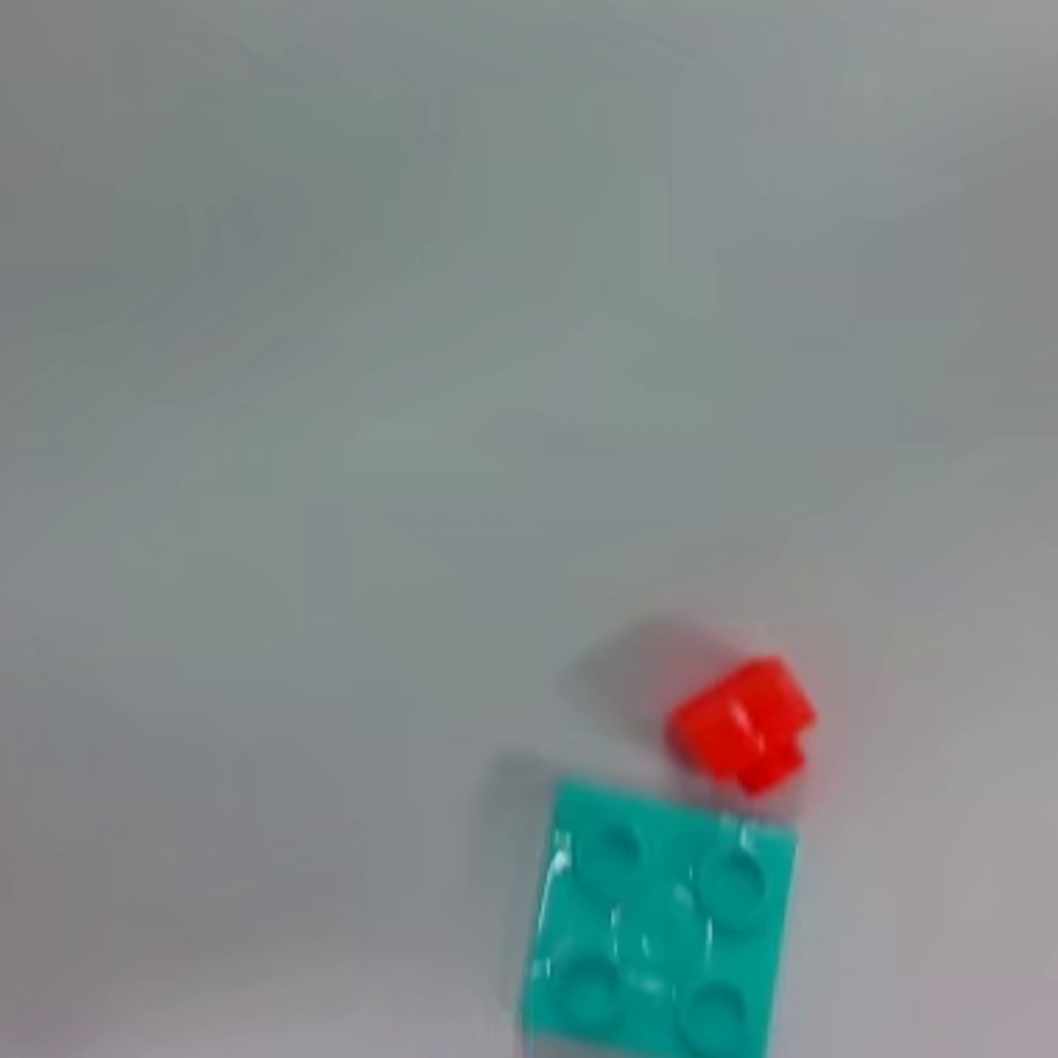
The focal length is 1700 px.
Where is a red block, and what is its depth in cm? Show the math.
Pixel: (741, 718)
Edges: (696, 769), (806, 693)
Size in the image = √((806 - 696)² + (769 - 693)²) = 134 px
Real size ≈ 1.7 cm
Depth = focal length × real size / size in the image = 1700 × 1.7 / 134 = 21.6 cm
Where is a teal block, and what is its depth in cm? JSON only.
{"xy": [665, 947], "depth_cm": 21.5}
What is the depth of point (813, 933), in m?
0.225
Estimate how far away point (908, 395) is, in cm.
23.5
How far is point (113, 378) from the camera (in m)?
0.243
